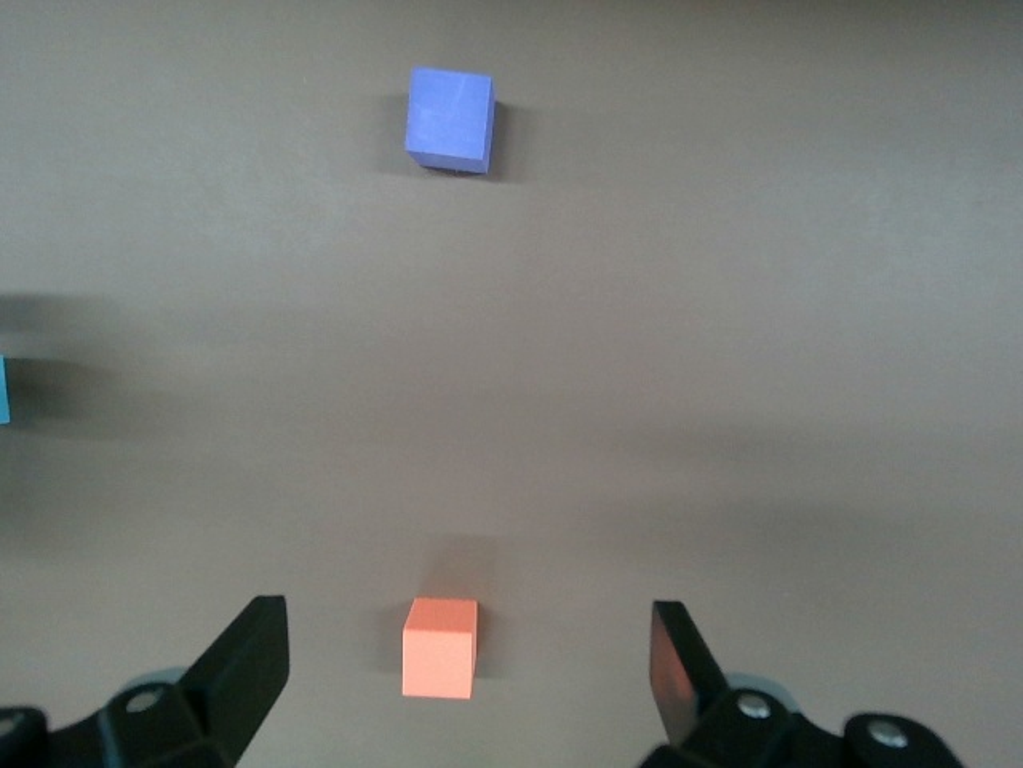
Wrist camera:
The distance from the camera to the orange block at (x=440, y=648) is 53.6 cm.
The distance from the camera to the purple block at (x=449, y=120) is 46.5 cm.
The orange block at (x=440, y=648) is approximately 6.4 cm in width.
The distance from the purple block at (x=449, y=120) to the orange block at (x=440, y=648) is 43.4 cm.
